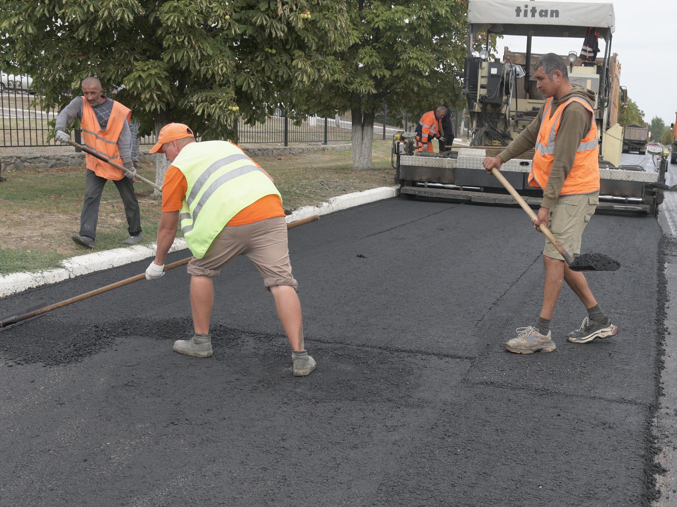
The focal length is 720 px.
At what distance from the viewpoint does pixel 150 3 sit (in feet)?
29.1

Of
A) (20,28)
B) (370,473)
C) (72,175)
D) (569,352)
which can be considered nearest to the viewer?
(370,473)

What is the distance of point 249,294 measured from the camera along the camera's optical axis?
578cm

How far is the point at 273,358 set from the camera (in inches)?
171

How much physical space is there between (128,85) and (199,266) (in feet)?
17.4

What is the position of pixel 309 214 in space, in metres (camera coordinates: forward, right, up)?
(10.00, -0.40, 0.55)

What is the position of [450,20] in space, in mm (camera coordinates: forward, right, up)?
(15042, 2349, 4907)

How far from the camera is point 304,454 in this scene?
10.3 feet

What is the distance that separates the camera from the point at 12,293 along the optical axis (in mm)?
5605

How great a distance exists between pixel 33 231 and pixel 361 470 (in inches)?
220

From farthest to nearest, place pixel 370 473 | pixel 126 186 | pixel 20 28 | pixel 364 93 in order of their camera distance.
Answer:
pixel 364 93 → pixel 20 28 → pixel 126 186 → pixel 370 473

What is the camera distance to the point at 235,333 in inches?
189

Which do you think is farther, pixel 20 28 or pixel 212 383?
pixel 20 28

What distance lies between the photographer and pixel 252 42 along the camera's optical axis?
9.78 m

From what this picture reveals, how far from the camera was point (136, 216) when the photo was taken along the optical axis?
738 centimetres

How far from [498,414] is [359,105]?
14018mm

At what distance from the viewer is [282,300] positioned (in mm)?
4070

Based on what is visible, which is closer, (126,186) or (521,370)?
(521,370)

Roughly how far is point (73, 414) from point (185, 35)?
6.06 meters

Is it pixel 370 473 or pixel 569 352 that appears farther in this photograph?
pixel 569 352

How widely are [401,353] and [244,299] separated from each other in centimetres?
168

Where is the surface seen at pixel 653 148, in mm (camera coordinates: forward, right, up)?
(11958, 5313, 1780)

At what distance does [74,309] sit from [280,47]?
5.43 meters
